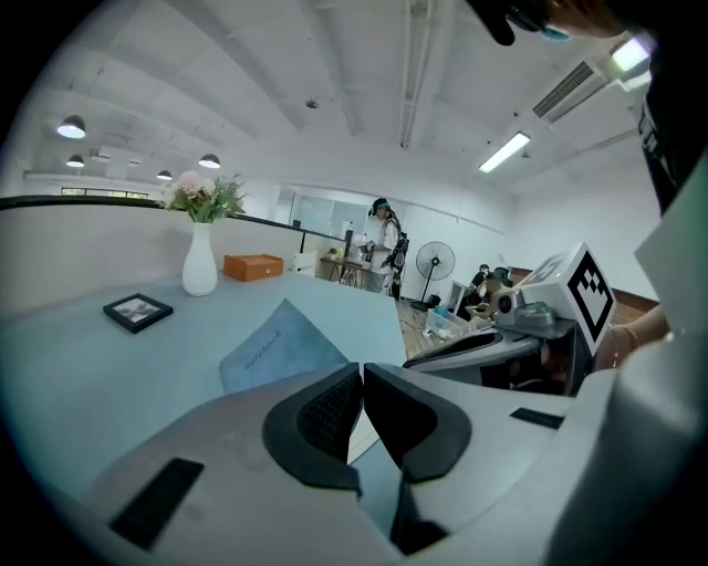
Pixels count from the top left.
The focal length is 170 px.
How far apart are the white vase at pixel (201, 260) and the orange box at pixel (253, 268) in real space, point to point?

0.24 meters.

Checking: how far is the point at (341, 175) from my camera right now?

3.33 meters.

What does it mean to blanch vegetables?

Boil briefly, then cool in ice water

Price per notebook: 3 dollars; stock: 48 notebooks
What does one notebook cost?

3 dollars

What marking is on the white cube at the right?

A black and white square marker pattern

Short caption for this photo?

Gripper over a desk in a bright office

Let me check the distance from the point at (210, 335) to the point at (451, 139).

4.12 meters.

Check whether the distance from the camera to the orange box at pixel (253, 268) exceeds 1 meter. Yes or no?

No.

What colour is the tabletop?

The tabletop is pale blue.

